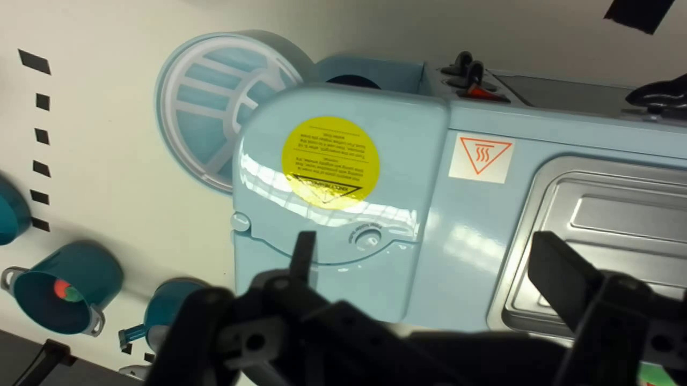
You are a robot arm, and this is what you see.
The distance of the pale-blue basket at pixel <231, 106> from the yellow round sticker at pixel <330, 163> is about 11 cm.
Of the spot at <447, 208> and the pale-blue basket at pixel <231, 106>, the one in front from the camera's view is the spot at <447, 208>.
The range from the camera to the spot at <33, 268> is 55 cm.
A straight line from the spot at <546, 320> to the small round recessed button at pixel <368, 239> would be 15 cm long.
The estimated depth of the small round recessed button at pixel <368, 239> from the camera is 28 cm.
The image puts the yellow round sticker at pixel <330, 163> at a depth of 26 cm.
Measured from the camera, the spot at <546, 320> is 29 cm away.
